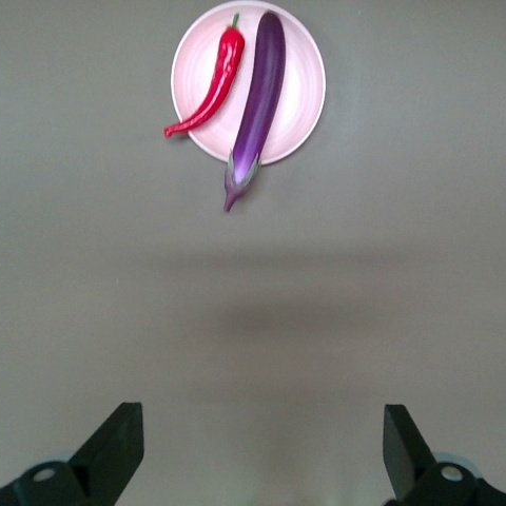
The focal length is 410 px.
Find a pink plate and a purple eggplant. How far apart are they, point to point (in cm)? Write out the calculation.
Pink plate: at (303, 95), depth ≈ 53.9 cm
Purple eggplant: at (270, 42), depth ≈ 48.9 cm
Difference in the image plane ≈ 6.0 cm
Depth difference = 53.9 - 48.9 = 5.0 cm
Total distance = sqrt(difference in the image plane^2 + depth difference^2) = sqrt(6.0^2 + 5.0^2) = 7.8 cm
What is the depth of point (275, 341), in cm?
61.9
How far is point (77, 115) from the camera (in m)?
0.550
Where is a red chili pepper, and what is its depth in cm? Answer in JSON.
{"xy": [232, 42], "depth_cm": 50.7}
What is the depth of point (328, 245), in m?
0.589
